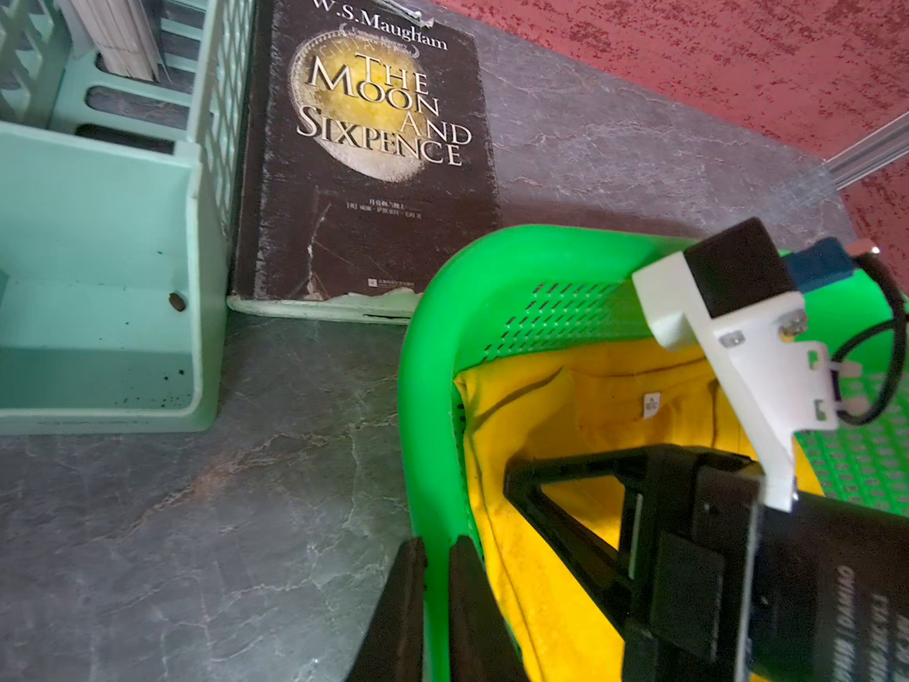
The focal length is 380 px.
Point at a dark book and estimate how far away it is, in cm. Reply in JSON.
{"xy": [370, 186], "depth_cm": 22.3}
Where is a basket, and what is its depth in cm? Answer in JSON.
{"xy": [537, 290], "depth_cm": 15.1}
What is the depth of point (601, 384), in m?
0.228
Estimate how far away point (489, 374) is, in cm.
20.6
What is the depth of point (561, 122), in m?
0.344
